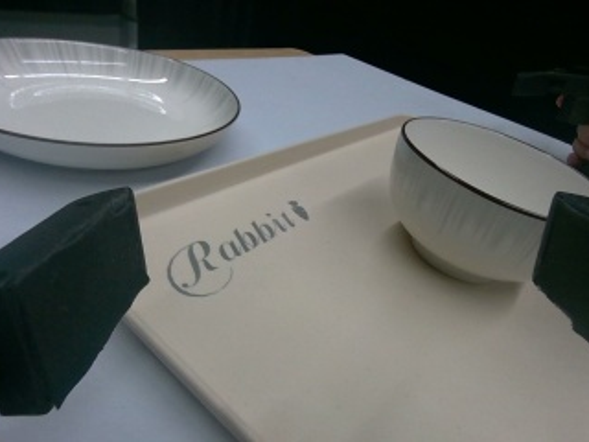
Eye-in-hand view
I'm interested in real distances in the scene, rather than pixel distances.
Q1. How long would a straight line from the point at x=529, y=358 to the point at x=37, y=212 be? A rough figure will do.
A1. 236 millimeters

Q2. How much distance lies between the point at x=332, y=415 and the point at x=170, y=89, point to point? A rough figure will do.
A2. 283 millimeters

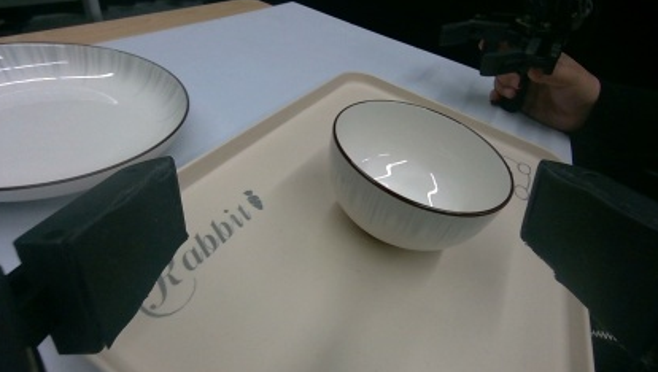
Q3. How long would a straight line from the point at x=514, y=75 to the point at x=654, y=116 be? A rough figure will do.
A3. 156 millimeters

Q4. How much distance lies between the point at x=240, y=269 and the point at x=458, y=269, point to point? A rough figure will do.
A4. 138 millimeters

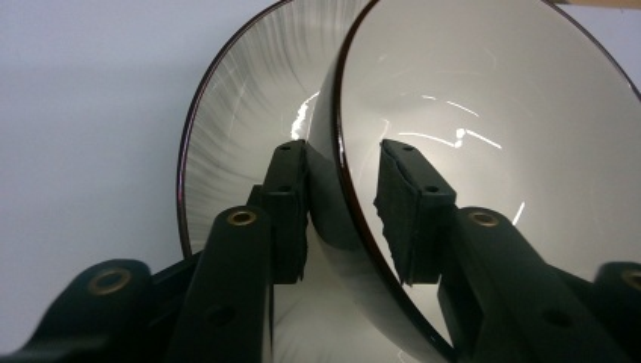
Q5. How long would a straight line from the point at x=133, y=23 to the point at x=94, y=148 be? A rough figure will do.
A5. 57 millimeters

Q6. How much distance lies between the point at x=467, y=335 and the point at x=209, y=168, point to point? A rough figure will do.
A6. 81 millimeters

